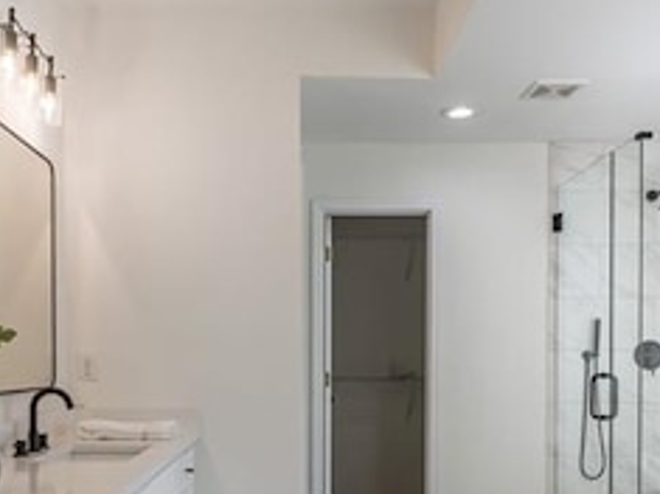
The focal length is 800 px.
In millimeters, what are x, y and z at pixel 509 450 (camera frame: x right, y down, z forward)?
(1014, 1182, 4598)

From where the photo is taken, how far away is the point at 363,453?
19.8 ft

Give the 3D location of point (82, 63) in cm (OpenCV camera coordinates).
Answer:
(-110, -80, 353)

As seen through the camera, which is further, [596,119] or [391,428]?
[391,428]

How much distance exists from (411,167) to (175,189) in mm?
1651

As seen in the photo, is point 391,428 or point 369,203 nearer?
point 369,203

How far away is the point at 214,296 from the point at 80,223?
68cm

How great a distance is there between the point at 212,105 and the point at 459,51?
3.55 ft

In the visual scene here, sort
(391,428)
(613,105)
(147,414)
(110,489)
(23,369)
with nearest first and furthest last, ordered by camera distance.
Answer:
(110,489) < (23,369) < (147,414) < (613,105) < (391,428)

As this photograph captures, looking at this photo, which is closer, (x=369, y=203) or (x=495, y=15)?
(x=495, y=15)

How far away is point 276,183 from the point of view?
3576mm

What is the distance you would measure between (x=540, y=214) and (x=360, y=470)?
8.14ft

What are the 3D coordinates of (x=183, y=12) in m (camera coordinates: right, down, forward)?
(-0.66, -1.02, 3.60)

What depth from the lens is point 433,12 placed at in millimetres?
3624

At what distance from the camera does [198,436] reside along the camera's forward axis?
3.34 metres

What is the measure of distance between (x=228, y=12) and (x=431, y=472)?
8.92 feet

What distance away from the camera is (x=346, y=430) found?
238 inches

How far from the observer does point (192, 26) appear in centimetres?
361

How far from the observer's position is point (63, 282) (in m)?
3.30

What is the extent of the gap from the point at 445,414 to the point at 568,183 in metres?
1.47

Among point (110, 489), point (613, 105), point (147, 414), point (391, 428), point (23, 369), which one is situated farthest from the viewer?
point (391, 428)

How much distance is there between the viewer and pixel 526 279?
4679mm

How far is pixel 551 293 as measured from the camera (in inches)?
184
